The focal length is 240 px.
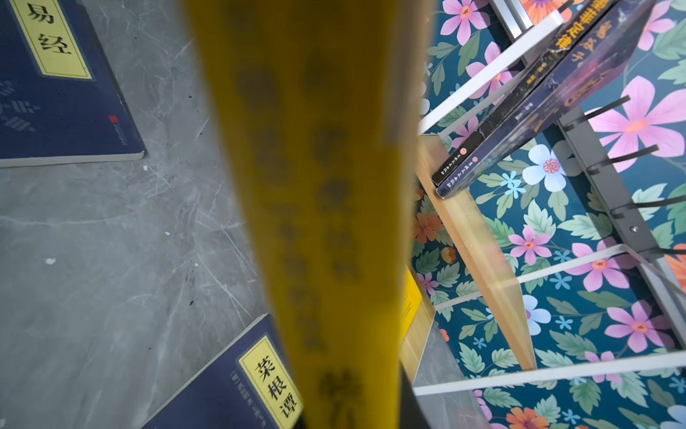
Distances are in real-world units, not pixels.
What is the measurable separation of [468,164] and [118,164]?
1.133ft

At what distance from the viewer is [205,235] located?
0.27 m

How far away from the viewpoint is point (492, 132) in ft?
0.76

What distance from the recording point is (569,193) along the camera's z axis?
0.45 m

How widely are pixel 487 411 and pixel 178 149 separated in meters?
0.83

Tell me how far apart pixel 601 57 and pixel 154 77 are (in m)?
0.47

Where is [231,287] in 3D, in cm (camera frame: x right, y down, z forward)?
(-14.0, 8.3, 26.5)

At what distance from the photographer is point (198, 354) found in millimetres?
221

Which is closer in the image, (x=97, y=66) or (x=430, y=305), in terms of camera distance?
(x=97, y=66)

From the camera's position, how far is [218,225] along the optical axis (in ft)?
0.93

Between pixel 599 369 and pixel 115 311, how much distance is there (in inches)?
17.23

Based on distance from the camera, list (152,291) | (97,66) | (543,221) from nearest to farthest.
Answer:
(152,291) → (97,66) → (543,221)

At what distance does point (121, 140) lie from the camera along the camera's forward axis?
0.764ft

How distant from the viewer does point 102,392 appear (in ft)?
0.56

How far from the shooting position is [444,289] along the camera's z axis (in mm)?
591

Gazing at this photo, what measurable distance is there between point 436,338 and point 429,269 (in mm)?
144

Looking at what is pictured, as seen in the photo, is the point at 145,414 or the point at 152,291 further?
the point at 152,291

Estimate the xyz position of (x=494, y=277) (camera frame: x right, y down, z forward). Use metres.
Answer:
(0.170, 0.084, 0.305)

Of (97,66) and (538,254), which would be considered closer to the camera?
(97,66)

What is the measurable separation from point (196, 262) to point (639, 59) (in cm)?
66.6

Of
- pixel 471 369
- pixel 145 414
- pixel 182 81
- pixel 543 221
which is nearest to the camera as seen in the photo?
pixel 145 414

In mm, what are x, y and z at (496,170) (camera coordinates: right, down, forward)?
(279, -70, 492)

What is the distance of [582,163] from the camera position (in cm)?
40.2
